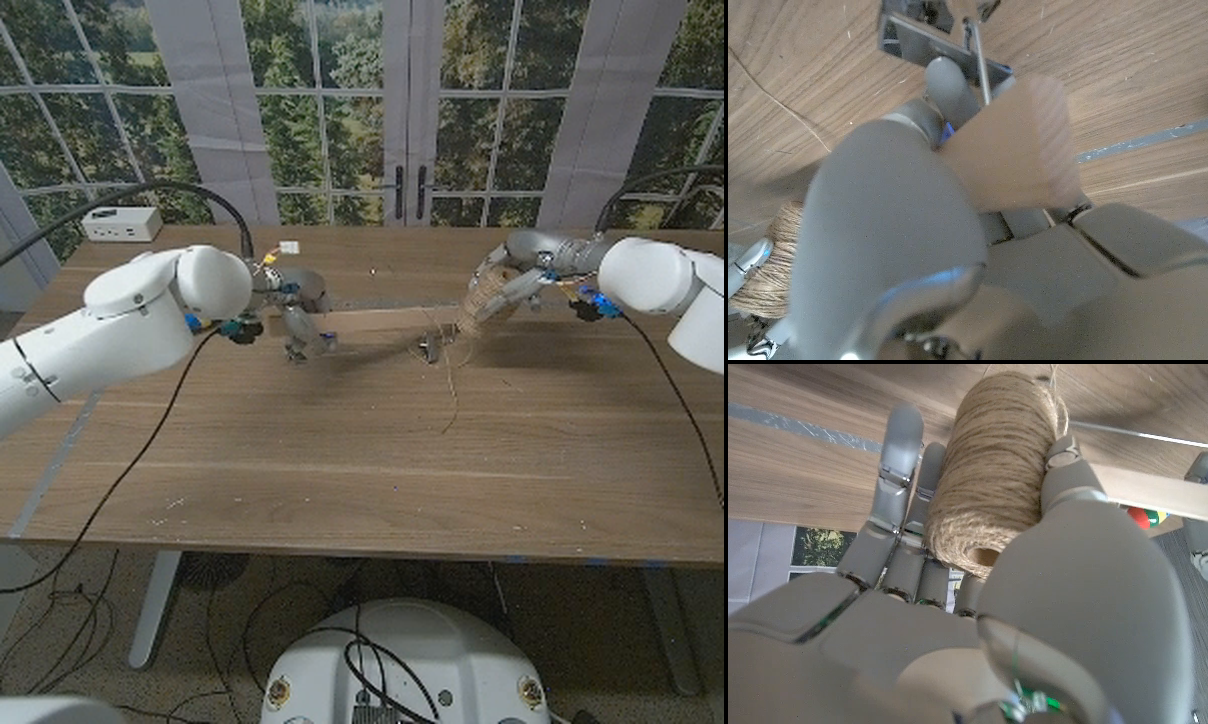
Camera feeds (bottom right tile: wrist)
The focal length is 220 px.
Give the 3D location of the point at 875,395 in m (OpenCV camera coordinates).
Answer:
(-0.090, -0.133, 0.218)

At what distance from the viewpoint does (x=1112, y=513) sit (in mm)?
59

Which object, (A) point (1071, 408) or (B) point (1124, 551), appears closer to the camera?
(B) point (1124, 551)

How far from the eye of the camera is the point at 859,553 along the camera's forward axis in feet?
0.297

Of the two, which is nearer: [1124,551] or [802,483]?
[1124,551]

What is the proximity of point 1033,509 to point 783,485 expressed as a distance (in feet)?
1.241

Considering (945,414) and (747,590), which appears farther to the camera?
(747,590)

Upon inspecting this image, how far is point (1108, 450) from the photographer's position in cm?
33.5

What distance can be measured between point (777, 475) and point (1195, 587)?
87.54 inches

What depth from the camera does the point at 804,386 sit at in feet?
0.662

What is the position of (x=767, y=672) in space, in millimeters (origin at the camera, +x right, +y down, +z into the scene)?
(-44, 26, 46)

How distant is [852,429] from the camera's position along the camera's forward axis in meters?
0.248

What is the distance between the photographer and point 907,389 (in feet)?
0.711

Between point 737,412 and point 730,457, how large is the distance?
7.8cm

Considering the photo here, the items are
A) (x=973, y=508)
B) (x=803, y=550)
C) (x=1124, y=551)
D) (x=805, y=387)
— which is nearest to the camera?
(x=1124, y=551)

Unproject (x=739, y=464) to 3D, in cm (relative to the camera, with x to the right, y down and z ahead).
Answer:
(-28.7, -9.2, 27.1)

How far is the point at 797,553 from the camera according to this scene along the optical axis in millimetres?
417

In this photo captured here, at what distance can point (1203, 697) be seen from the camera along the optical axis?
1450 mm

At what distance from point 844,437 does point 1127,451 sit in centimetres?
38.9

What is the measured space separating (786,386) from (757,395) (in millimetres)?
31

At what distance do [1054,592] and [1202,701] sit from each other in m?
2.236

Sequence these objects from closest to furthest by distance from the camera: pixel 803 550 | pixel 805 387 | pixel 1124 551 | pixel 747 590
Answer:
pixel 1124 551 → pixel 805 387 → pixel 747 590 → pixel 803 550

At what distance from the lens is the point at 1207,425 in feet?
1.026
